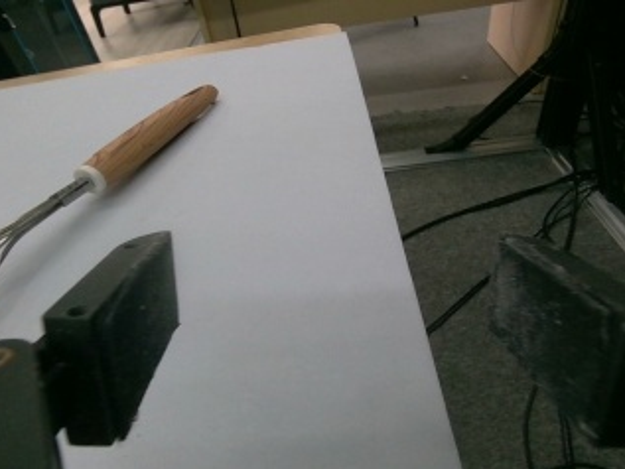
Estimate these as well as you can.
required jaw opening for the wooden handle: 0.8in
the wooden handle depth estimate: 9.2in
